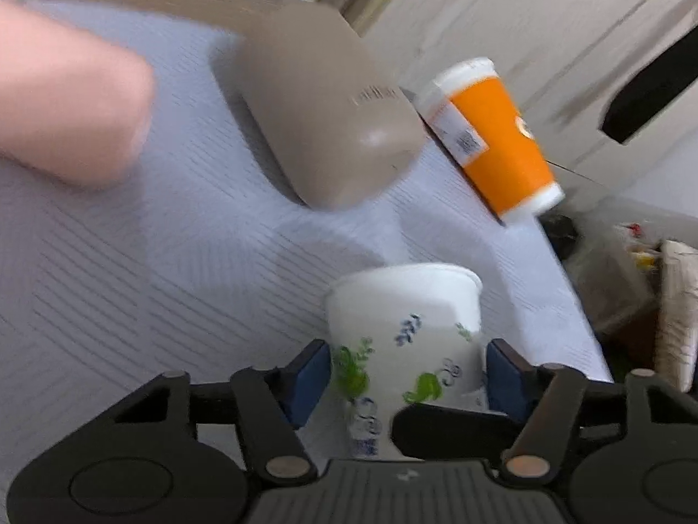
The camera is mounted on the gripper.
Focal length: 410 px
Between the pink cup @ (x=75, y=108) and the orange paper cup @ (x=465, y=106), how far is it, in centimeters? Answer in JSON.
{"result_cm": 27.6}

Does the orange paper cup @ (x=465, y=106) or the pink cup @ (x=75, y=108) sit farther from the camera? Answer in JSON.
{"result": "orange paper cup"}

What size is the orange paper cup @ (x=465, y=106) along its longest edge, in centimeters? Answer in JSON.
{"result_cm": 13.9}

